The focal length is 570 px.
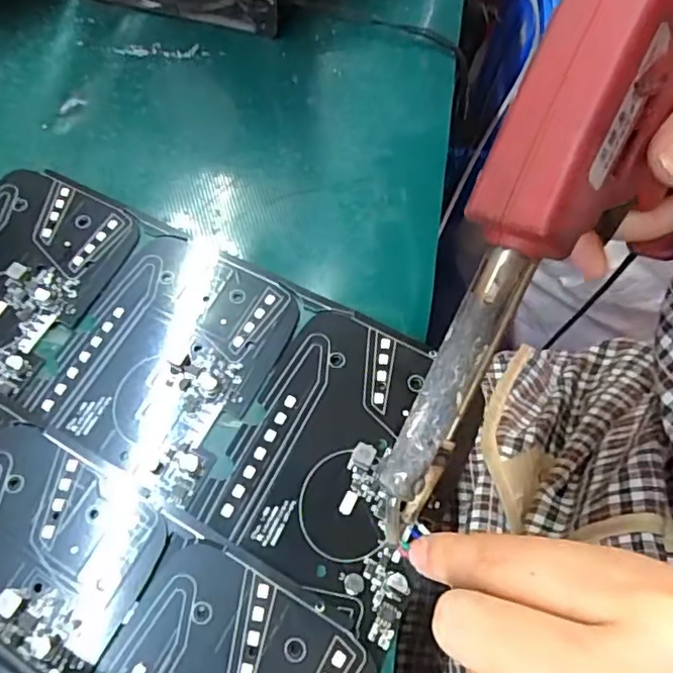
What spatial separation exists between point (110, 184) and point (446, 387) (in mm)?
182

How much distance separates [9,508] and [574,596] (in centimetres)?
17.6

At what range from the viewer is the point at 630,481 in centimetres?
25.8

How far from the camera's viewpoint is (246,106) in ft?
0.930

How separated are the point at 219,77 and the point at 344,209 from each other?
0.340 feet

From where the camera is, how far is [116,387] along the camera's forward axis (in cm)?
21.3

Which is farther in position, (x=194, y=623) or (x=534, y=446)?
(x=534, y=446)

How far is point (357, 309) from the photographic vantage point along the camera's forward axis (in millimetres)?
234

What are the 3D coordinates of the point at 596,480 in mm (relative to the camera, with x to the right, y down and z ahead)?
(122, 68, 283)

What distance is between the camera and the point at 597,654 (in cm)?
12.7

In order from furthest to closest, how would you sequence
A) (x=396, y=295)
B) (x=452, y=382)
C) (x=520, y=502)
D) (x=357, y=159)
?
(x=520, y=502), (x=357, y=159), (x=396, y=295), (x=452, y=382)

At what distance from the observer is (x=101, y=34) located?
29.7 centimetres

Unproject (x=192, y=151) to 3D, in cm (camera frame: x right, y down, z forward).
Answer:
(-6.9, -8.8, 26.6)

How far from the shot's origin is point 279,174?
265 mm

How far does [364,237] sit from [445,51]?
0.425 ft

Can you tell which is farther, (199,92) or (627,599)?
(199,92)

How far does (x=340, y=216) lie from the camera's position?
257 mm

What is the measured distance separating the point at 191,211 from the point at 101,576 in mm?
153

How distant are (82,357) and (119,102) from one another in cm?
14.0

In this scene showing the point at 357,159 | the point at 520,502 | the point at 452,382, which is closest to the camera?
the point at 452,382

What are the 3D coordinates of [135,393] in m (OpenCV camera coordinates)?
(-0.077, 0.022, 0.214)

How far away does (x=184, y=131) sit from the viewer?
0.272 meters

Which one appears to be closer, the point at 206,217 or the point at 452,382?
the point at 452,382
